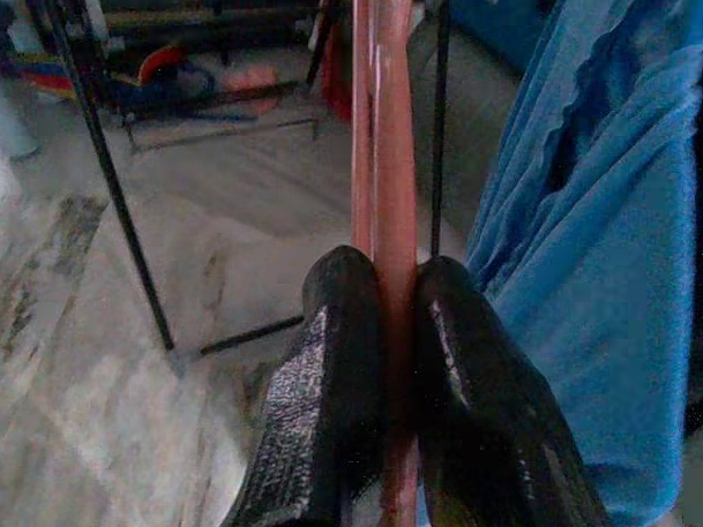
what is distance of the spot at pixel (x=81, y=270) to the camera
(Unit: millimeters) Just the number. 957
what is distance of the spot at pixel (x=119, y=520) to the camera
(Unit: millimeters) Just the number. 710
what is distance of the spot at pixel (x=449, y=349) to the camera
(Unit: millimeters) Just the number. 65
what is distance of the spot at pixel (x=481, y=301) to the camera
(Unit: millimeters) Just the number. 74
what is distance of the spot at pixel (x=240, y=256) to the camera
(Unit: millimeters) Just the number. 1041
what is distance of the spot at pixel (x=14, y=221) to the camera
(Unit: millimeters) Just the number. 1007
